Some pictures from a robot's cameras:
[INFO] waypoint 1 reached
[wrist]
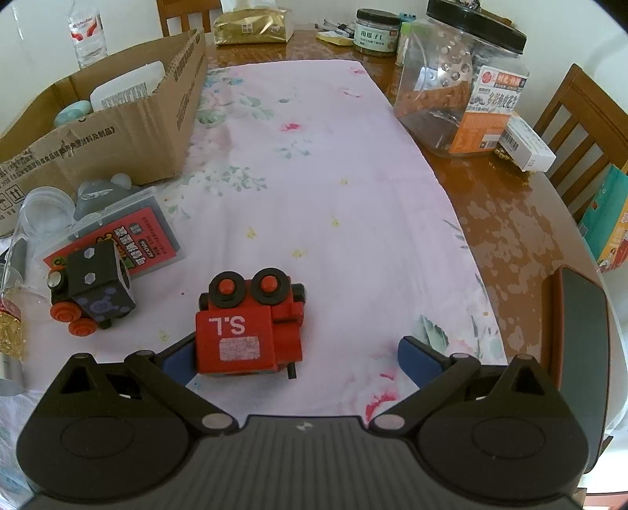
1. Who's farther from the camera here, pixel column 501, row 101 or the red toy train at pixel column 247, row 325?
pixel column 501, row 101
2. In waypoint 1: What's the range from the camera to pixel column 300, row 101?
27.0 cm
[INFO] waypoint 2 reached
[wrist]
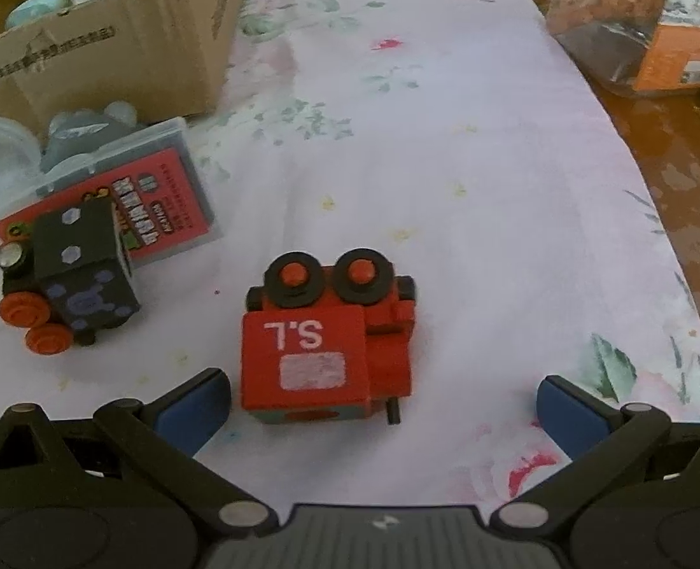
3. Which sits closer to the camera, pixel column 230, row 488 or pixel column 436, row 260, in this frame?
pixel column 230, row 488
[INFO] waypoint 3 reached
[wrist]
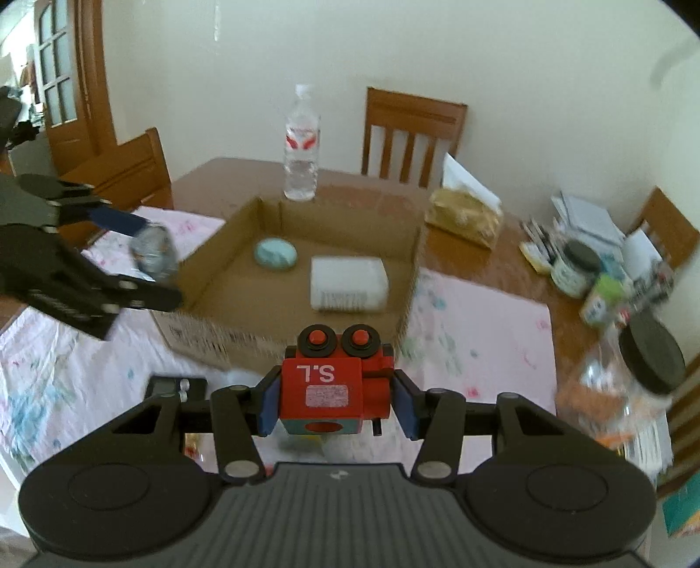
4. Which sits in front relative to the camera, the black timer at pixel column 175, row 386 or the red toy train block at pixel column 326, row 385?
the red toy train block
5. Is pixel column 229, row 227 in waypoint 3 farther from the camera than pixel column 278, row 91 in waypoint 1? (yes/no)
yes
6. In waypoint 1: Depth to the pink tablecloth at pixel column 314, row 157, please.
22.2 cm
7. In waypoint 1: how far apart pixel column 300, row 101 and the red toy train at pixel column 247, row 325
24.9 cm
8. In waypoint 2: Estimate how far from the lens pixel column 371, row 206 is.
18.8 cm
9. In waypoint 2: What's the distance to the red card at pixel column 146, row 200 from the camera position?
15.5 cm
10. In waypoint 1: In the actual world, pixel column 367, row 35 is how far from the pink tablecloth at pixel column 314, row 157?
31.4 cm
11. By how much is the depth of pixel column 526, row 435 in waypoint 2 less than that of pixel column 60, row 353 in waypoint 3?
16.3 cm
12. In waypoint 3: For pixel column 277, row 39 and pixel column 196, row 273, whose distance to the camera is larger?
pixel column 277, row 39
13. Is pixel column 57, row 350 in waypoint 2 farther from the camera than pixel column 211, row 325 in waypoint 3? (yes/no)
no
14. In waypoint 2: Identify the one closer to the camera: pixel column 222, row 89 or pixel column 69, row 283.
pixel column 69, row 283
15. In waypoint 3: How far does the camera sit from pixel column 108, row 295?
13.8 cm
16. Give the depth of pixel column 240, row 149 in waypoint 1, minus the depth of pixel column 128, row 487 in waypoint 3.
18.2 cm
